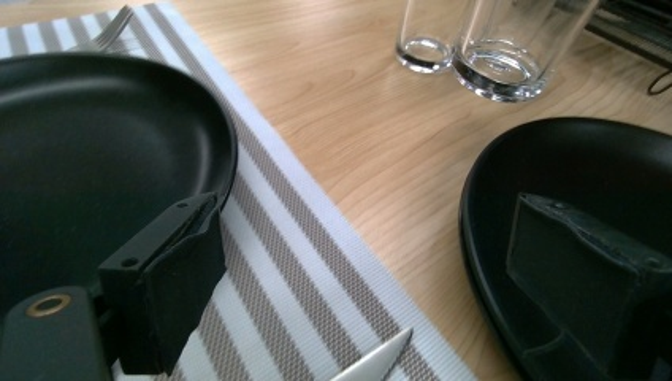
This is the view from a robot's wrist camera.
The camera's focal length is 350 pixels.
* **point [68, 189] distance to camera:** 190 millimeters
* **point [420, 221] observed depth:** 205 millimeters
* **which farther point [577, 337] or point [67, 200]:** point [67, 200]
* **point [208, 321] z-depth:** 158 millimeters
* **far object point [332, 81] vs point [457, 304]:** point [332, 81]
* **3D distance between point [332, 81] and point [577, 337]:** 253 millimeters
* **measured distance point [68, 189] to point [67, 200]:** 8 millimeters
